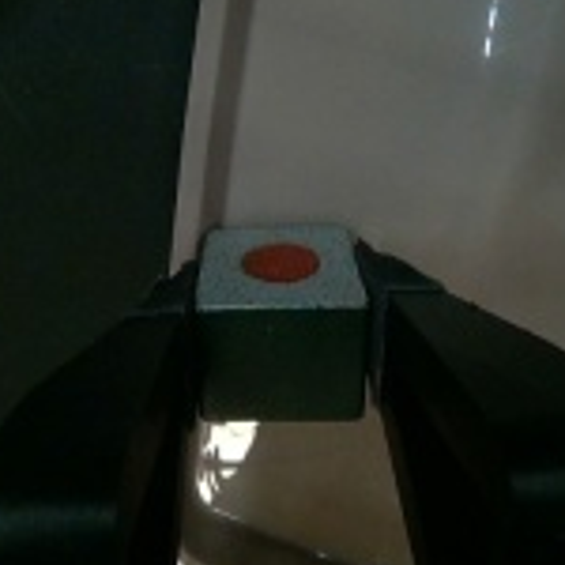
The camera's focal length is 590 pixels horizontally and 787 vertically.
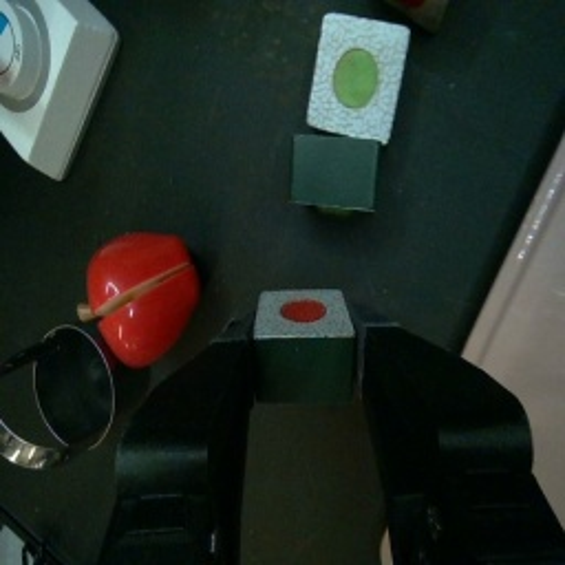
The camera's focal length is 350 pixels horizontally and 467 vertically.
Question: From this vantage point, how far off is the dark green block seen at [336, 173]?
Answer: Around 0.149 m

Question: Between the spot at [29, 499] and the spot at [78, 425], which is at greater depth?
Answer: The spot at [29, 499]

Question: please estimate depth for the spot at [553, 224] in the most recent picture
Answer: Around 0.159 m

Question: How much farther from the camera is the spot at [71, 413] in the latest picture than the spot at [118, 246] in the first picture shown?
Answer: 0.054 m

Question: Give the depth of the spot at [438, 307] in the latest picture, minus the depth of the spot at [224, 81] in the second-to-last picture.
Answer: 0.029 m

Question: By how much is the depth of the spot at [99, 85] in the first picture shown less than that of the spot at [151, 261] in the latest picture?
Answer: 0.026 m

